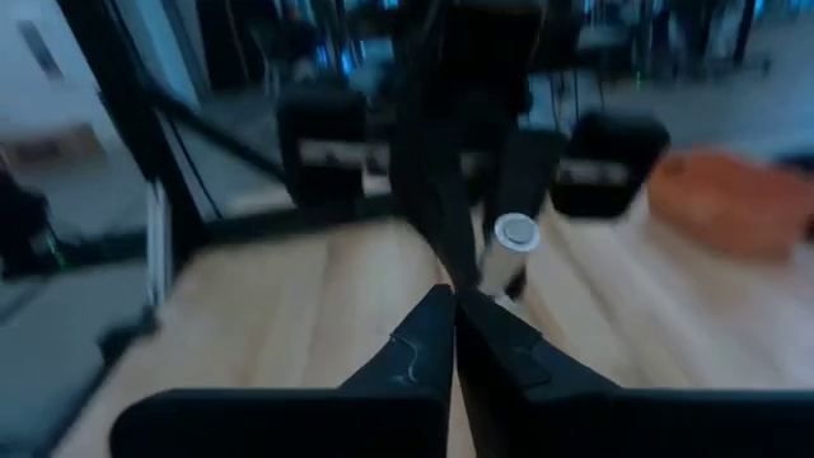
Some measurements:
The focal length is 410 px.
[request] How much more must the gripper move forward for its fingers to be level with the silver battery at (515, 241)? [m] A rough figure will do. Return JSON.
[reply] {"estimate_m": 0.03}
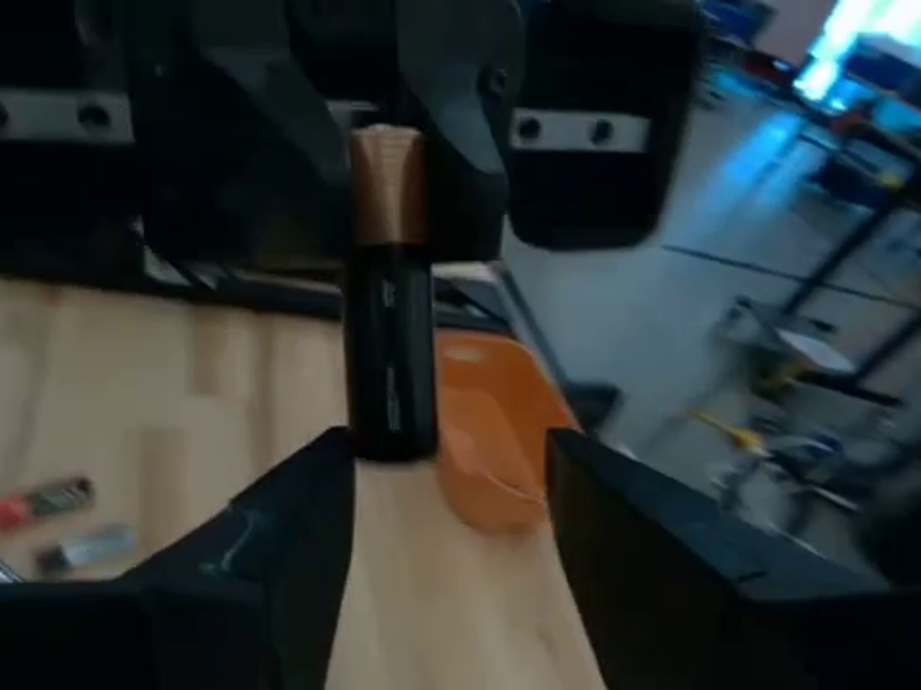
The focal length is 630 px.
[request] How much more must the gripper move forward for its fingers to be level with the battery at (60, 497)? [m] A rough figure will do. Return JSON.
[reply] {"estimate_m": 0.20}
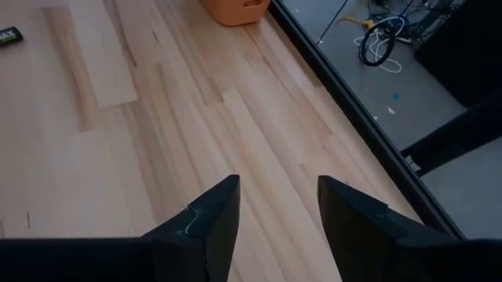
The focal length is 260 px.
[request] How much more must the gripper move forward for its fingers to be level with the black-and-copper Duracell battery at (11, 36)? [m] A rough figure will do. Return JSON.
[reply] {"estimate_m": 0.21}
